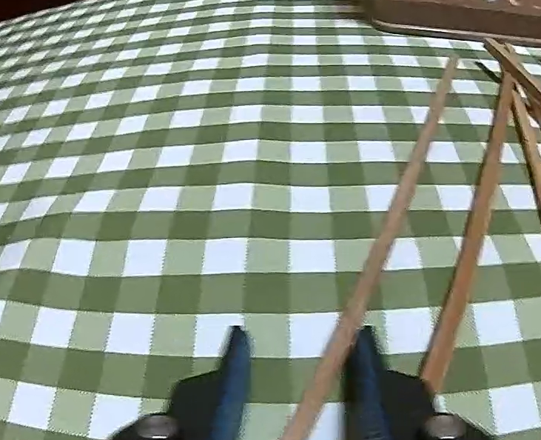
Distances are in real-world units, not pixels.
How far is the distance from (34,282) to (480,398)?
156 mm

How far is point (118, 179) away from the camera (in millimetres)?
190

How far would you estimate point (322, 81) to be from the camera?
0.769 ft

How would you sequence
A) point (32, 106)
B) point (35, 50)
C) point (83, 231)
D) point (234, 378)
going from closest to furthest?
point (234, 378) < point (83, 231) < point (32, 106) < point (35, 50)

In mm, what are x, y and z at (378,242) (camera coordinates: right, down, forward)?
(37, 8, 155)

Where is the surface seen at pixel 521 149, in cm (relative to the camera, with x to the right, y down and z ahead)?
(11.6, -3.4, 18.8)

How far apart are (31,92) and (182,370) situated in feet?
0.73

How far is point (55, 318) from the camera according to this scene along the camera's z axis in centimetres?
14.2

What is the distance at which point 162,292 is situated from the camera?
148mm

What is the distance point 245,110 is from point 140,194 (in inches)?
2.74

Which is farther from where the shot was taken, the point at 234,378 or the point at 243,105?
the point at 243,105

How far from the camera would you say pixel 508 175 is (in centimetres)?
17.7

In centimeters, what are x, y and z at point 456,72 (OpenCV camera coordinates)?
(10.6, -8.5, 23.8)

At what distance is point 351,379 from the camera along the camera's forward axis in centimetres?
12.2

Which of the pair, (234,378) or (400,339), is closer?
(234,378)

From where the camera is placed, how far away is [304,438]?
112 mm

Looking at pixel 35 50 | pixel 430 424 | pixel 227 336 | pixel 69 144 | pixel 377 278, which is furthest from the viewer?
pixel 35 50

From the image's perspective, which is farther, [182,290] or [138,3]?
[138,3]

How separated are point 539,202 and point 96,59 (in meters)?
0.28

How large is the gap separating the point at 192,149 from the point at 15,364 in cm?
11.8

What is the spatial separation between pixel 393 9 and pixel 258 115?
0.14 m

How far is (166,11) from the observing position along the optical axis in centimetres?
33.3

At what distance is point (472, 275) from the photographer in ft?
0.47
